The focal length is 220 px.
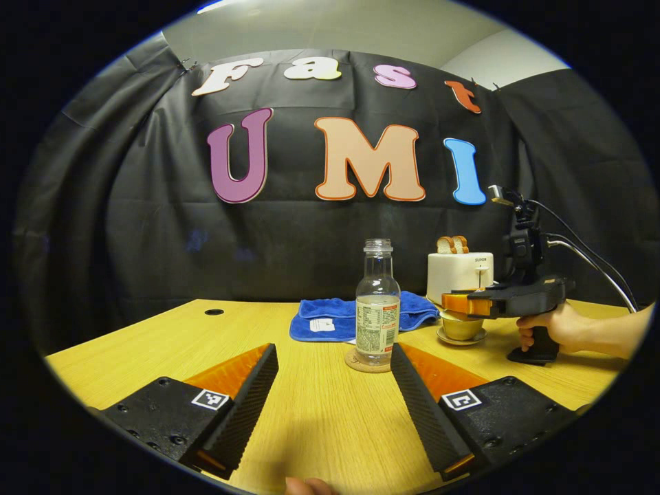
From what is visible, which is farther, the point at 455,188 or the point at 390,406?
the point at 455,188

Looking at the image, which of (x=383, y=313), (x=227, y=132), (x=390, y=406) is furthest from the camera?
(x=227, y=132)

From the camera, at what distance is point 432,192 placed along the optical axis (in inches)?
25.38

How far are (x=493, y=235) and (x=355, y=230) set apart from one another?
503mm

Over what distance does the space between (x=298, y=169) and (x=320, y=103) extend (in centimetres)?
29.7

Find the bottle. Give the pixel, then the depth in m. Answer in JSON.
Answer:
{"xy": [377, 306], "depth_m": 0.257}

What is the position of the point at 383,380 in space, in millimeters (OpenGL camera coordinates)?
(68, -195, -229)

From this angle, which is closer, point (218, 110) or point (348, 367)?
point (348, 367)

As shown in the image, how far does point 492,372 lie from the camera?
0.188 metres

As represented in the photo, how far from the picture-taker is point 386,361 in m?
0.262

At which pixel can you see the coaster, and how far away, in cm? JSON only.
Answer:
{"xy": [367, 362], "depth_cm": 26.7}

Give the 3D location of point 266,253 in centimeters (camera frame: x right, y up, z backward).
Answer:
(-18.4, -1.9, -61.6)

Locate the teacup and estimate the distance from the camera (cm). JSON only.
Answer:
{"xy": [461, 327], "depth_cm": 27.9}

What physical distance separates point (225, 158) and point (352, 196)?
0.414 m

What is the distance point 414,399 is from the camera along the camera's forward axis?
0.259 feet

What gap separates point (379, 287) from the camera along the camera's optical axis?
264mm

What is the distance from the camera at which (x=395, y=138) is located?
61.5 centimetres

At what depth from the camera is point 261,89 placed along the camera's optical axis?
570 millimetres

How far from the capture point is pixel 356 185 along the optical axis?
60.6 cm

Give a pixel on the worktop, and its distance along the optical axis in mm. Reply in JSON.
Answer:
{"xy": [322, 412], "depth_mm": 166}

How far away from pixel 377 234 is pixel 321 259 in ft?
0.600
